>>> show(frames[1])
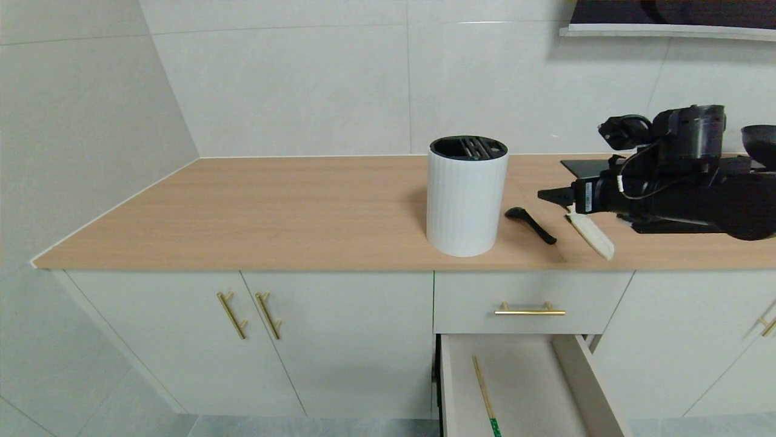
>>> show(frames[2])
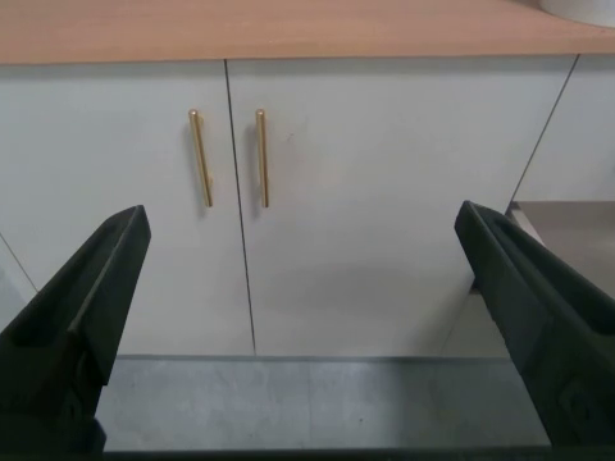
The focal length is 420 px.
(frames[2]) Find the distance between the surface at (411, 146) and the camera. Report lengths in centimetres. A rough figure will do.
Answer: 55
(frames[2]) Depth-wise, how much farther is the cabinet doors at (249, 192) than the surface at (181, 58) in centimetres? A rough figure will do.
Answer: 14
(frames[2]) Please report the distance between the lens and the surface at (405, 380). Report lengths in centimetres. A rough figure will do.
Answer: 98
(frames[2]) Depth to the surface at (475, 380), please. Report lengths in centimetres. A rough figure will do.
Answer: 99
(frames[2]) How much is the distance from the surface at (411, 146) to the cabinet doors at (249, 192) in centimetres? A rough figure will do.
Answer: 23
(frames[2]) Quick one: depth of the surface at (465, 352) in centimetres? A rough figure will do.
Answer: 92
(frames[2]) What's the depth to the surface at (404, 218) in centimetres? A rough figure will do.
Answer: 64
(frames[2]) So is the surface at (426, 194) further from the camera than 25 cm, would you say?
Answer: yep
